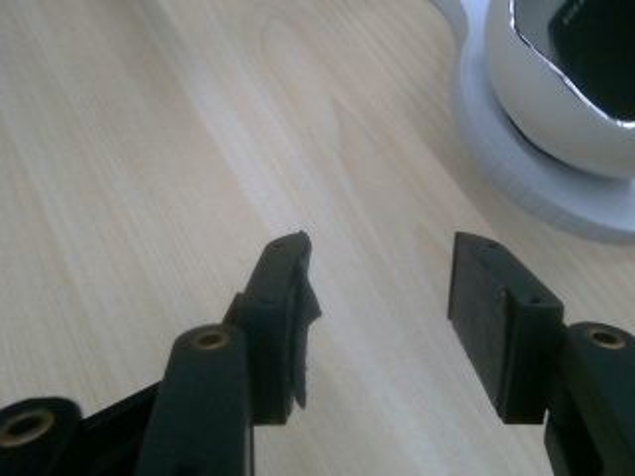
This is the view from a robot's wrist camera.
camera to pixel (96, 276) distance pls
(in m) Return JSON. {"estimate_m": 0.18}
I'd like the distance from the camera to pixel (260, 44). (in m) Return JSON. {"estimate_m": 0.24}
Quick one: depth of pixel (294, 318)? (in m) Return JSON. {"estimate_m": 0.08}
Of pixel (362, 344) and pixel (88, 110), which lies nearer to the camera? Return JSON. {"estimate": "pixel (362, 344)"}
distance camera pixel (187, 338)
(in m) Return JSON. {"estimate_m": 0.07}
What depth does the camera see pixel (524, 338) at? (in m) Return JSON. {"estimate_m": 0.07}
